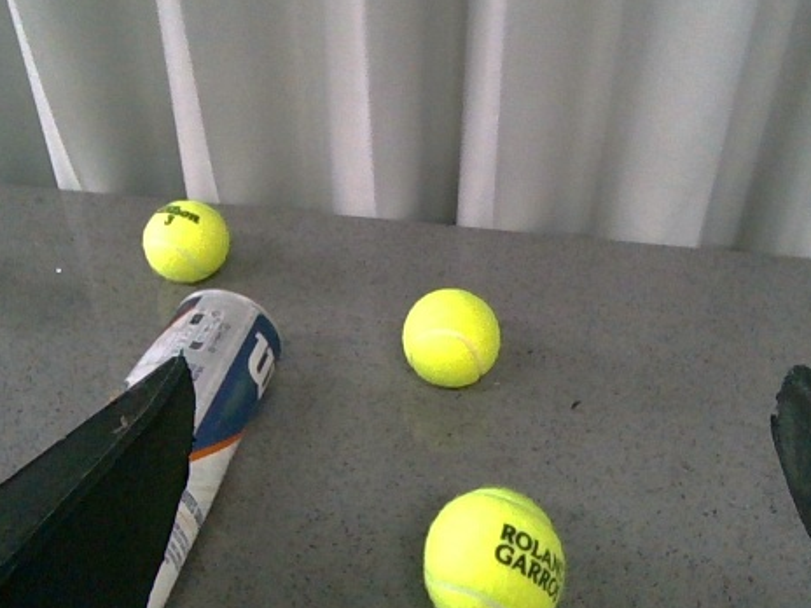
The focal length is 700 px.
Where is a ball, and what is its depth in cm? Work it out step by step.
Location: (495, 565)
Edges: (425, 561), (565, 561)
Size in the image = 565 - 425 = 140 px
Physical size: about 6.4 cm
Depth = focal length * physical size / size in the image = 700 * 6.4 / 140 = 32.0 cm
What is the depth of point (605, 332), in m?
0.54
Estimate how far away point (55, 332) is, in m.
0.53
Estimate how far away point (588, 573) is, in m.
0.37
